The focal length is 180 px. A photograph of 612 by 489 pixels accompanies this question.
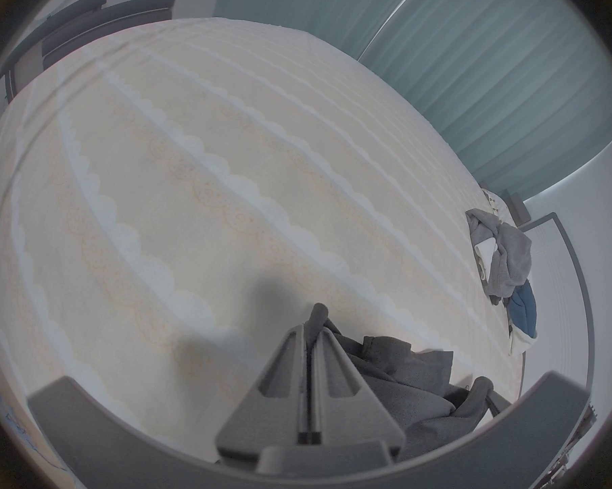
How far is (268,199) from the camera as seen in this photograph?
0.398ft

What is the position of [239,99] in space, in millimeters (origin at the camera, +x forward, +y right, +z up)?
(148, -72, 157)

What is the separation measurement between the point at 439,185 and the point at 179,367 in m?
0.463

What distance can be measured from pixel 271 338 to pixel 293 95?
272mm

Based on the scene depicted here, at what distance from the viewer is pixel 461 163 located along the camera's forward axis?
71.0cm

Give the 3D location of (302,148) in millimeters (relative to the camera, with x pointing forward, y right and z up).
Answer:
(156, -3, 93)

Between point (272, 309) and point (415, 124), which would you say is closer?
point (272, 309)

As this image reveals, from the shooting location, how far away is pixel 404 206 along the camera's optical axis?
19.9 cm

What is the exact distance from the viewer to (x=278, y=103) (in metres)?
0.170

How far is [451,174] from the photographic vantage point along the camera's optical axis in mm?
427

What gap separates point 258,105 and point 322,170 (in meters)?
0.106

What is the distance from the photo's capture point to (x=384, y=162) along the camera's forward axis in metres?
0.218

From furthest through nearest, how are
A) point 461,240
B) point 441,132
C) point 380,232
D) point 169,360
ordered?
point 441,132
point 461,240
point 380,232
point 169,360

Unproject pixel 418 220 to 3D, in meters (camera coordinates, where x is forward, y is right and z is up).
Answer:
(0.205, 0.148, 0.032)

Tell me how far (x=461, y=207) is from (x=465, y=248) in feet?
0.480

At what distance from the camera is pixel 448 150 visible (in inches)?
24.64

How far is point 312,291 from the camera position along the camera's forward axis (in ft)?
0.370

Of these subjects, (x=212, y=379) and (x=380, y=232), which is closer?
(x=212, y=379)

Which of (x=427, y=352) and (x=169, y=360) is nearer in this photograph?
(x=169, y=360)

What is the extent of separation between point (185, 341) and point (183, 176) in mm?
103

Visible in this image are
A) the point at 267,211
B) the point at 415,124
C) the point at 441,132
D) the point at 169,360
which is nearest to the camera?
the point at 169,360

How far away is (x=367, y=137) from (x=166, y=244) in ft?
0.902

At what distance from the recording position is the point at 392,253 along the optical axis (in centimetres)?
15.8
